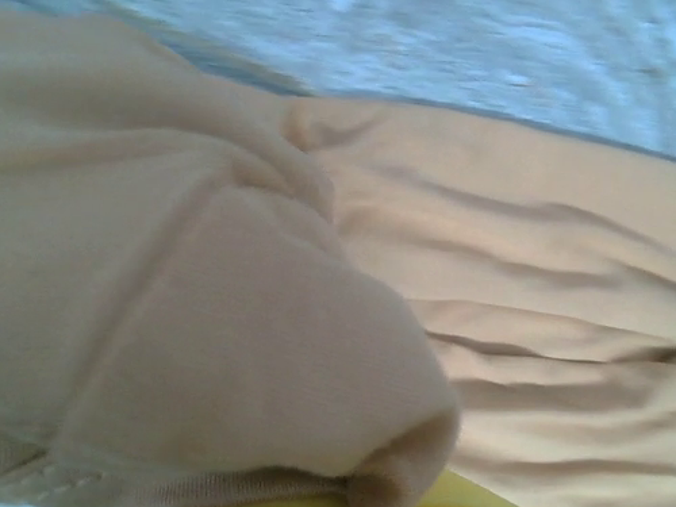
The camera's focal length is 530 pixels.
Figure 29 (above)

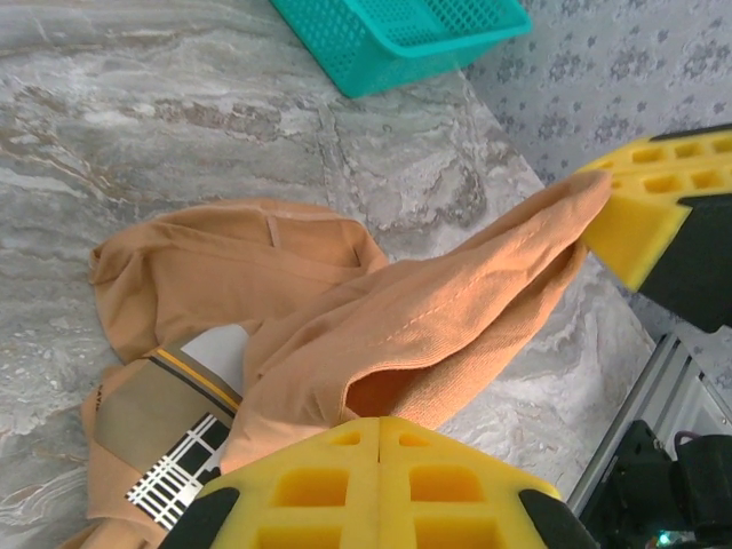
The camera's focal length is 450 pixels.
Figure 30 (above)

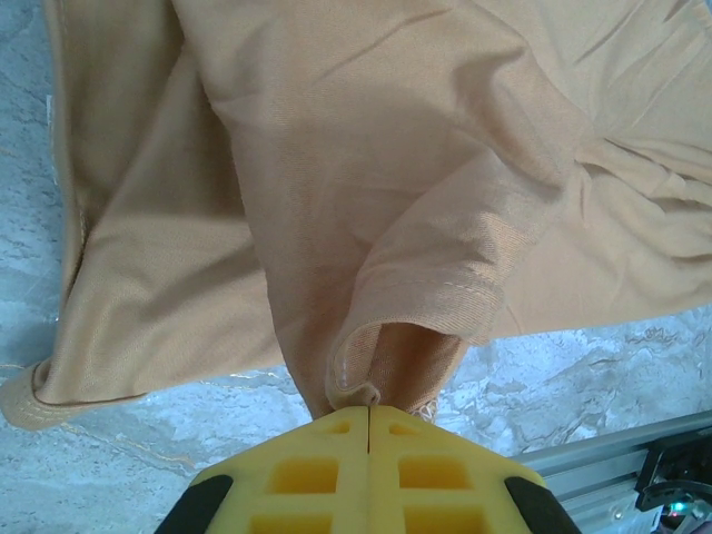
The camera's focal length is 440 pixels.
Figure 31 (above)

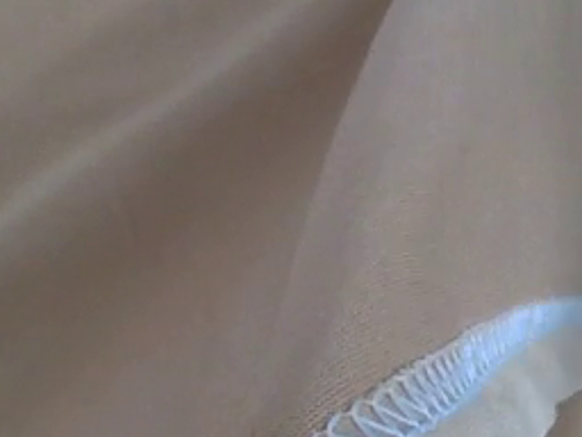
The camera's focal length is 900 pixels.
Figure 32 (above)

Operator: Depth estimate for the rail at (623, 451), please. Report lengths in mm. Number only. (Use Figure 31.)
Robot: 366
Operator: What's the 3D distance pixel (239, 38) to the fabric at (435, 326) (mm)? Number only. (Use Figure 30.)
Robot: 470
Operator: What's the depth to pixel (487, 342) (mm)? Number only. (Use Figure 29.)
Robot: 242
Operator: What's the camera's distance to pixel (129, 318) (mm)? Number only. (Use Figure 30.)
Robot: 296
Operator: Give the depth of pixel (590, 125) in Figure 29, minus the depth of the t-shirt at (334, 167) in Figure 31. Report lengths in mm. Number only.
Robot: 100
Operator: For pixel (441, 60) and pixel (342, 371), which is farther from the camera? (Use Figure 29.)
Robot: pixel (441, 60)
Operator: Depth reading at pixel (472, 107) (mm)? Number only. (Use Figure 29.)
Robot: 227
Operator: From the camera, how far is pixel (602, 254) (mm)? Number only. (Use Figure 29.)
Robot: 249
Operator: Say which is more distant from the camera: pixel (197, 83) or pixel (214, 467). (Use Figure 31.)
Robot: pixel (197, 83)
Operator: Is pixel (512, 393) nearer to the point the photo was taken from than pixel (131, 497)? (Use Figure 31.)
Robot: no
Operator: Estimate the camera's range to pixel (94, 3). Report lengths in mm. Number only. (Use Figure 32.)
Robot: 205
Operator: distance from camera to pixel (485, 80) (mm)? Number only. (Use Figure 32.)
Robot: 194
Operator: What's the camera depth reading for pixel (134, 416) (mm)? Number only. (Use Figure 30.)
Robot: 236
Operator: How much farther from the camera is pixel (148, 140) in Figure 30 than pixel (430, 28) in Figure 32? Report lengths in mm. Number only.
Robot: 179
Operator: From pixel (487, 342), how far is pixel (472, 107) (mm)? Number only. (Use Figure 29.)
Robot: 105
